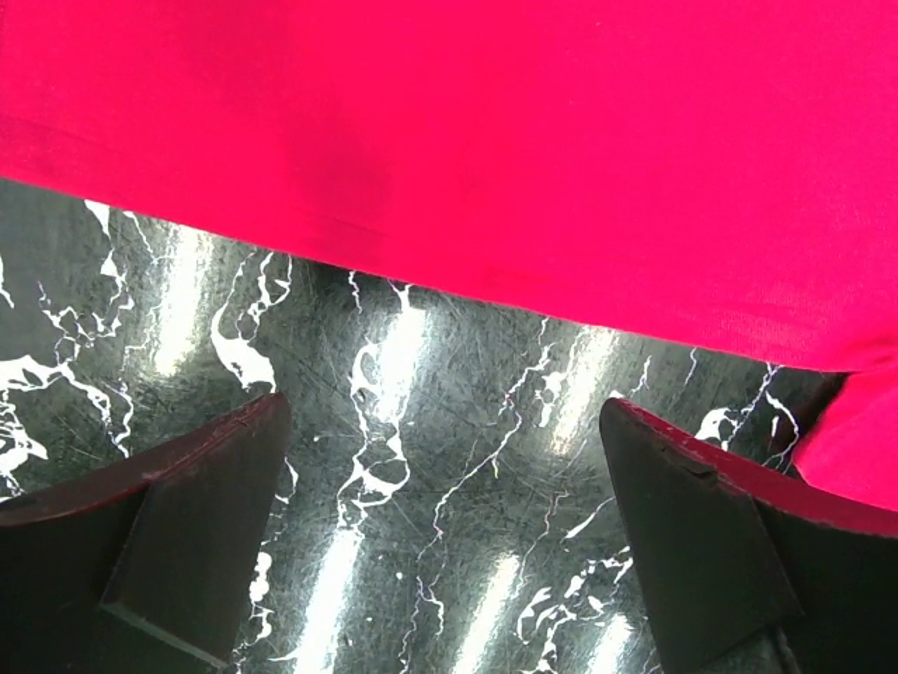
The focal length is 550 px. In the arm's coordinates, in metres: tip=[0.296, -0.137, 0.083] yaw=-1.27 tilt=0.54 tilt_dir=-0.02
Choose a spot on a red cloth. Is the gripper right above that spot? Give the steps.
Red cloth: at (671, 172)
Where the gripper would land: (410, 327)
Offset right in the picture ≈ 0.102 m
Offset up in the picture ≈ 0.061 m
Picture right, in the arm's axes = (cos(yaw), sin(yaw)) = (cos(-1.27), sin(-1.27)) = (0.296, -0.955)
Picture up, in the arm's axes = (-sin(yaw), cos(yaw)) = (0.955, 0.296)
Move = offset right * picture right + offset up * picture up = 0.102 * (0.296, -0.955) + 0.061 * (0.955, 0.296) = (0.088, -0.079) m
Target = tip + move = (0.296, -0.137) + (0.088, -0.079) = (0.384, -0.216) m
Length of the move = sqrt(0.088^2 + (-0.079)^2) = 0.118 m
Lined up (within 0.02 m)? 0.118 >= 0.02, so no
